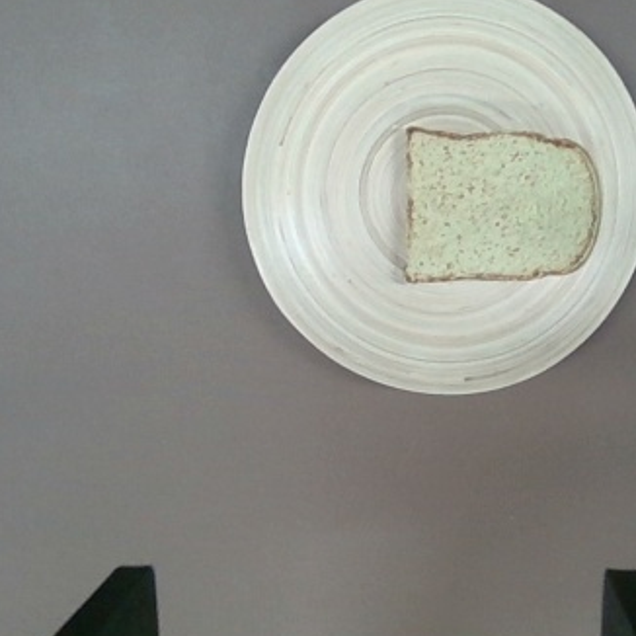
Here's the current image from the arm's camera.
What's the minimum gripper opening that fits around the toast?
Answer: 14 centimetres
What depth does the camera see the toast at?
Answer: 57 centimetres
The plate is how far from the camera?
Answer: 59 centimetres
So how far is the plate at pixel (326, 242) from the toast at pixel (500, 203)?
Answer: 14 centimetres
